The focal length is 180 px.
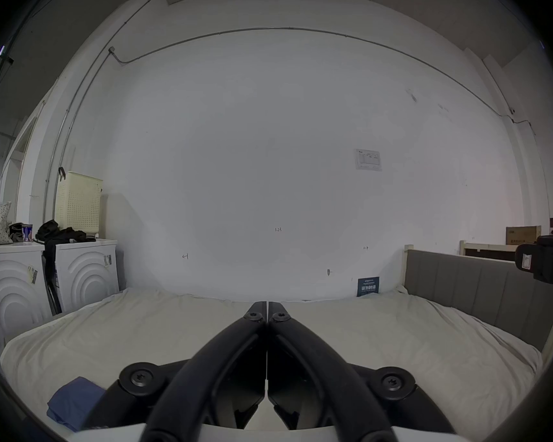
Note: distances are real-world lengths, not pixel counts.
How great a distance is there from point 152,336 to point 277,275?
0.815 meters

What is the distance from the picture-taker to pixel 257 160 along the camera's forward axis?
3.928 ft

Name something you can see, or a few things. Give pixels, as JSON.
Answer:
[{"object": "cream basket", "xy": [78, 204]}]

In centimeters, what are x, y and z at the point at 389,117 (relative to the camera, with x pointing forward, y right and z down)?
(124.2, 99.1, -90.4)

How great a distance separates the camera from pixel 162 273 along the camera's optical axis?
1146mm

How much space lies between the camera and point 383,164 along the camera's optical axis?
47.92 inches

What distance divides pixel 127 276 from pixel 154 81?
6.185ft

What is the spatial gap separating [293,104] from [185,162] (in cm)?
91.8

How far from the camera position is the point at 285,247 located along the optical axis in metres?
1.174

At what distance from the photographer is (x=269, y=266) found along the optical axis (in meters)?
1.165

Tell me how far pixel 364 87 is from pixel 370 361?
6.295ft

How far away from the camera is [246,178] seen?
1.190 metres

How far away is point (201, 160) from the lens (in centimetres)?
119.1

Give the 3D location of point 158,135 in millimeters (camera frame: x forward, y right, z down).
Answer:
(1194, -957, -710)

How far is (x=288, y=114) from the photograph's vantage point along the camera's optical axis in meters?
1.219
